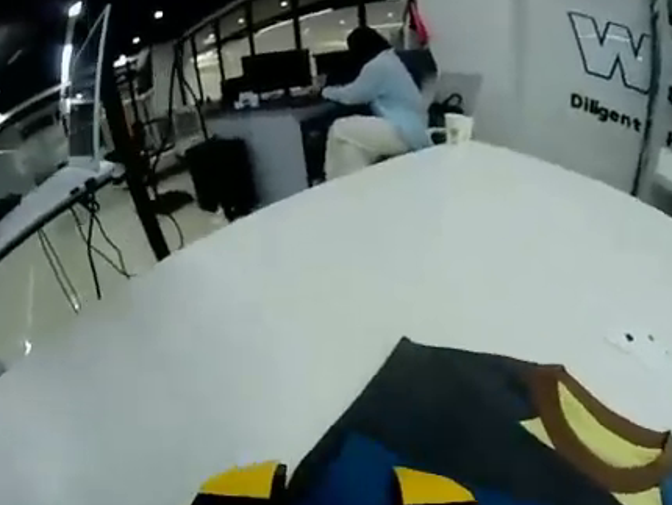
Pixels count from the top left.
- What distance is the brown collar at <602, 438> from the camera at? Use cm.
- Close to 14 centimetres.
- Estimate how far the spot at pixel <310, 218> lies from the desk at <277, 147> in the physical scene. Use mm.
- Straight line: 1734 millimetres.
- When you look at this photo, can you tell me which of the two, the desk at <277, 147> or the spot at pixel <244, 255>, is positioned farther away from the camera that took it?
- The more distant is the desk at <277, 147>.
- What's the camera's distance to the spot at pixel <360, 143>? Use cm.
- About 176 centimetres.
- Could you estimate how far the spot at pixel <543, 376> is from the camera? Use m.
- Maybe 0.19 metres.
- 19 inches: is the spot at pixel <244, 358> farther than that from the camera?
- no
